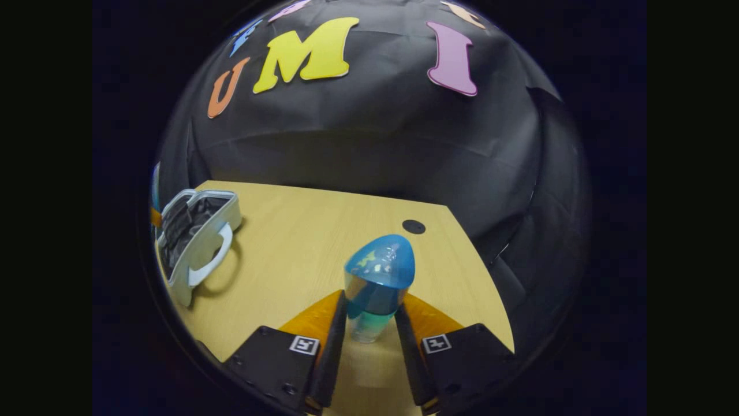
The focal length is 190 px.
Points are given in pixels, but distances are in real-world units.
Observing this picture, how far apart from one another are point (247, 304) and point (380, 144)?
1.645ft

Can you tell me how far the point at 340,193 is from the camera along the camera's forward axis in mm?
538

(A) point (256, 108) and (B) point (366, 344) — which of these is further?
(A) point (256, 108)

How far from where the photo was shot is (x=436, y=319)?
3.68 inches

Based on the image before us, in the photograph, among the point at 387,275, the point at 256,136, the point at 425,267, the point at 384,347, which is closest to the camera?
the point at 387,275

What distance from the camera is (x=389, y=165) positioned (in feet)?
1.651

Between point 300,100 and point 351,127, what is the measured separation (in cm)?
19.2

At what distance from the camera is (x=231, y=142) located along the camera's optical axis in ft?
1.607

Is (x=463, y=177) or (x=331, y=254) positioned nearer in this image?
(x=331, y=254)

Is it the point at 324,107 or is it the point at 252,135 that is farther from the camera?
the point at 252,135

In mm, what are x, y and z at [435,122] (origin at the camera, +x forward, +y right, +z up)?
(423, 175, 276)

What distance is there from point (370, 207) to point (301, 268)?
263mm

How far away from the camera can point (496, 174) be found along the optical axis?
487mm

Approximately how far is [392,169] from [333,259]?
33.9 cm

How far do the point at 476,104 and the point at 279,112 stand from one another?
59.1cm

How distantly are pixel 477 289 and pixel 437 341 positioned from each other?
0.783 feet

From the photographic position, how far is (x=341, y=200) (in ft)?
1.633

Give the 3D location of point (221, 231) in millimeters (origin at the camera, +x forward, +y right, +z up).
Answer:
(246, -274, -43)

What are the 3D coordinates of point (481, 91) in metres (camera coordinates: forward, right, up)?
(0.352, 0.329, 0.408)

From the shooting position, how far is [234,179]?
57.4 cm

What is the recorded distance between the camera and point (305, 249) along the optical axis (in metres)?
0.304

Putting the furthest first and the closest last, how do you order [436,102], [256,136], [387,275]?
[256,136], [436,102], [387,275]

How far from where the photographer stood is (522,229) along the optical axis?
572 mm
